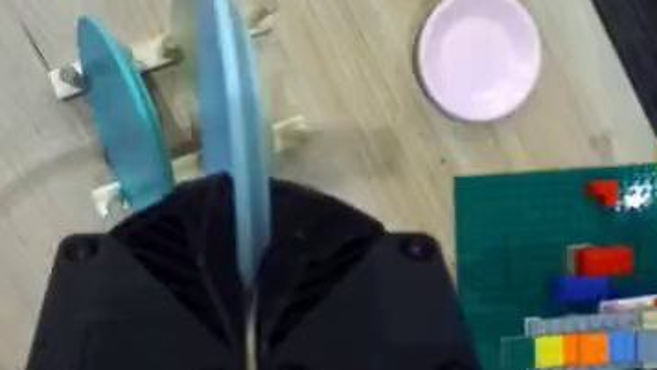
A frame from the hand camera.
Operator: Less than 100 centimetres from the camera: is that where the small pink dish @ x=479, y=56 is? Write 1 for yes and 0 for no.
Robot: 1
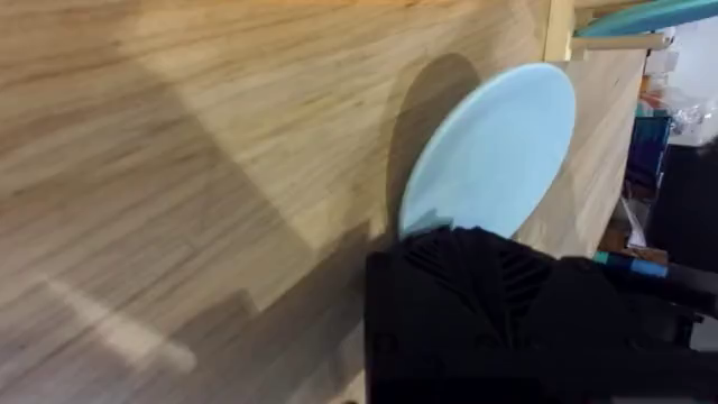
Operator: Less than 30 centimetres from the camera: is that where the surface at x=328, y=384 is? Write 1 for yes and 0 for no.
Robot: 1
